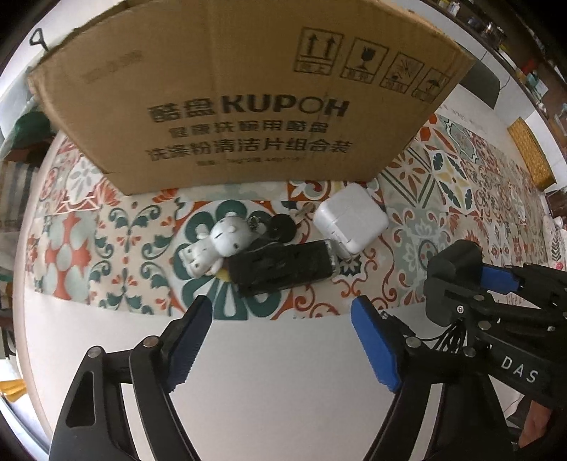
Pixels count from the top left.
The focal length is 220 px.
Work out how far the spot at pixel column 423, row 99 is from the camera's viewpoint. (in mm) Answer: 82 millimetres
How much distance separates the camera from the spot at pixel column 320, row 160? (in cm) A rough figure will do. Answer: 15 centimetres
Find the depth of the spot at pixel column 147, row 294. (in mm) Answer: 141 millimetres
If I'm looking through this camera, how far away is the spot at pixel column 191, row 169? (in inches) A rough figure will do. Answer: 6 inches
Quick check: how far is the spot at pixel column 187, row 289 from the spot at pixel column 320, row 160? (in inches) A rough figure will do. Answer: 5 inches
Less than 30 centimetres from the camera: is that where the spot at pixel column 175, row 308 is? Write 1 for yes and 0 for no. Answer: 1
